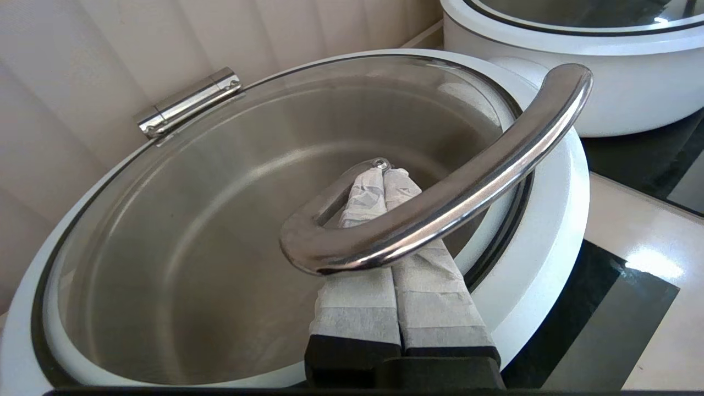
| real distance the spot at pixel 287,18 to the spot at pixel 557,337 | 41 centimeters |
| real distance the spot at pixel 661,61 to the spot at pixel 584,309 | 23 centimeters |
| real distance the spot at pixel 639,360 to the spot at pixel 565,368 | 6 centimeters |
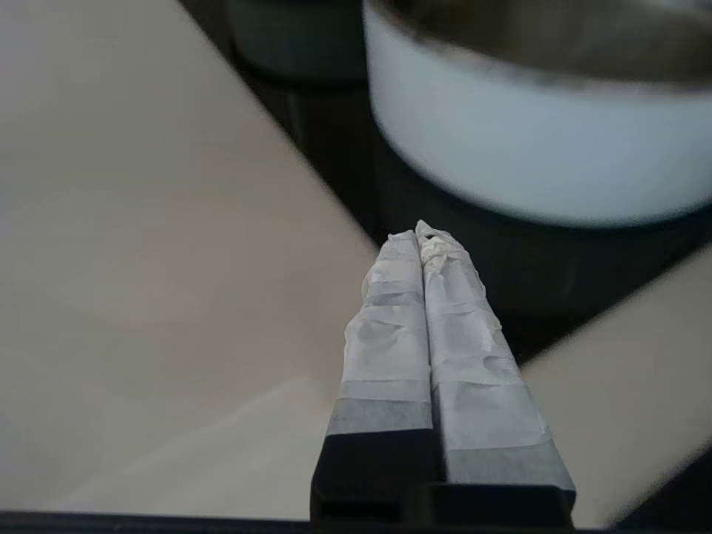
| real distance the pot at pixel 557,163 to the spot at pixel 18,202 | 42 centimeters |
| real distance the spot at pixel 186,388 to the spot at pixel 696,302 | 31 centimeters |
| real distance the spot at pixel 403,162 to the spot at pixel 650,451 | 26 centimeters |
